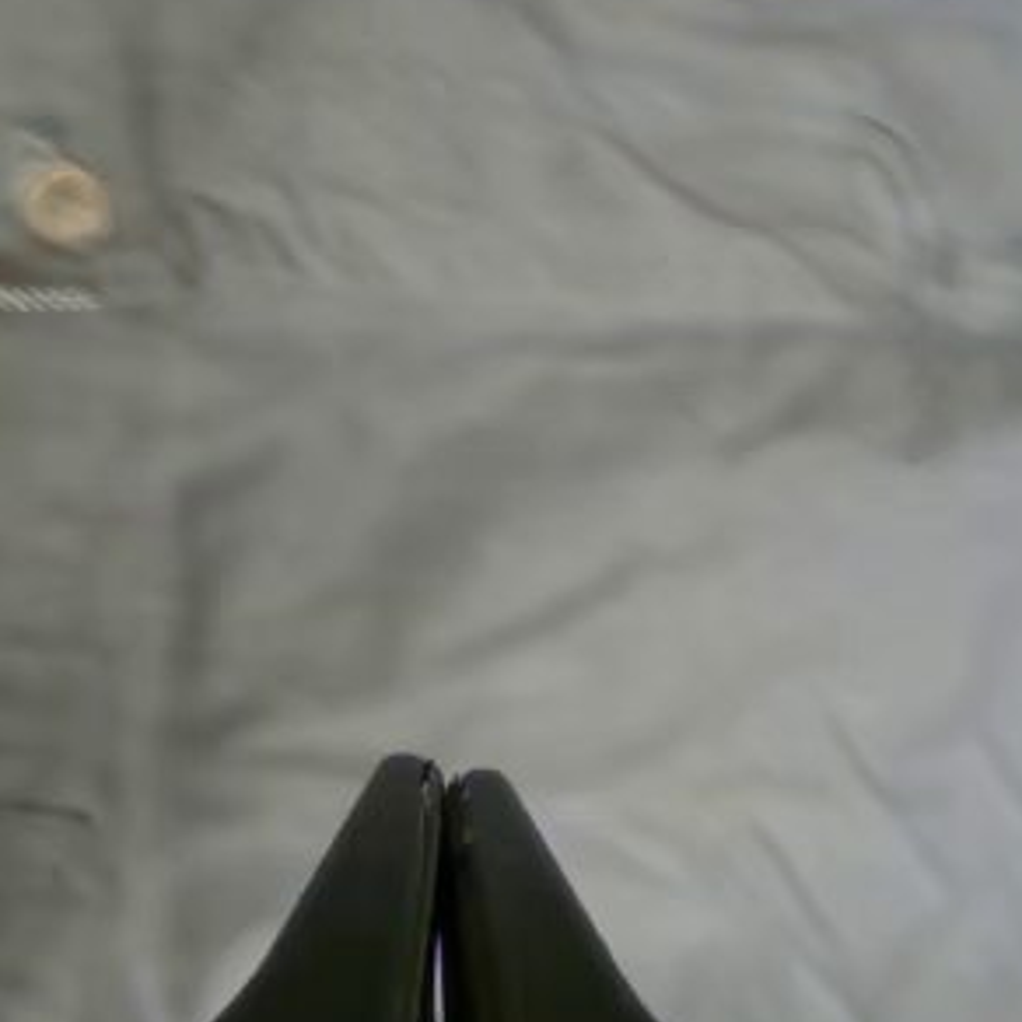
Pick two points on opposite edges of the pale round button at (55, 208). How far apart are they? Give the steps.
True size ≈ 1.6 cm
Opposite edges: (22, 208), (110, 208)
Size in the image = 110 - 22 = 88 px
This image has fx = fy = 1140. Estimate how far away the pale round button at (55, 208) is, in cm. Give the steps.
Depth = focal length · true size / size in the image = 1140 · 1.6 / 88 = 20.7 cm
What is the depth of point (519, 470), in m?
0.245
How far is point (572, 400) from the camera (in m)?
0.246
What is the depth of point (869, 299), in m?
0.261
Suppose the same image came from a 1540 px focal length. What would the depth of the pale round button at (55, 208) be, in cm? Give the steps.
Depth = focal length · true size / size in the image = 1540 · 1.6 / 88 = 28.0 cm
